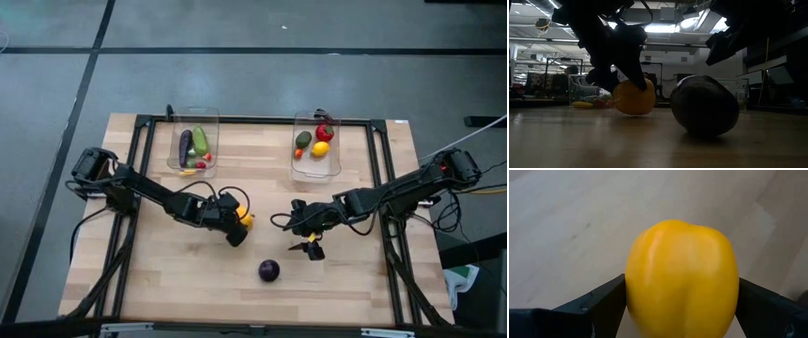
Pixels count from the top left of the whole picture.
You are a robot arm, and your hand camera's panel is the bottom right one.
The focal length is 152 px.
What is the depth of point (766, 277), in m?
0.193
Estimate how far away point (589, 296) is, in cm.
7.1
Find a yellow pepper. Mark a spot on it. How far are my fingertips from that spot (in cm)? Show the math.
Where the fingertips would meet: at (673, 282), depth: about 11.0 cm
Yellow pepper: at (682, 279), depth: about 7.7 cm
Ahead = object depth - fingertip depth = 7.7 - 11.0 = -3.3 cm
Right of the fingertips: about 0.1 cm
Down from the fingertips: about -0.7 cm
Distance = sqrt(ahead^2 + right^2 + down^2) = sqrt((-3.3)^2 + 0.1^2 + (-0.7)^2) = 3.4 cm
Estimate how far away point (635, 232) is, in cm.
15.9
